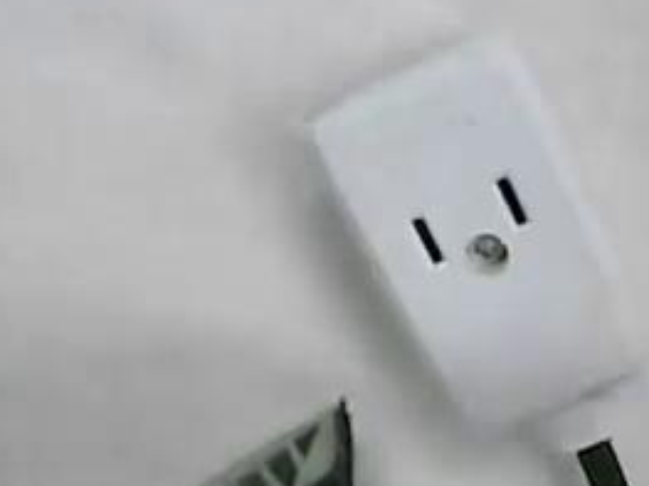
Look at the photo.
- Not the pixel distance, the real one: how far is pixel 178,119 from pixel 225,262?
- around 0.022 m
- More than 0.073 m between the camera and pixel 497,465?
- yes
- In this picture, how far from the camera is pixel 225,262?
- around 0.167 m
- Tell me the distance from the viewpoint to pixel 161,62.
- around 0.162 m
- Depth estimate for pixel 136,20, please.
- around 0.162 m
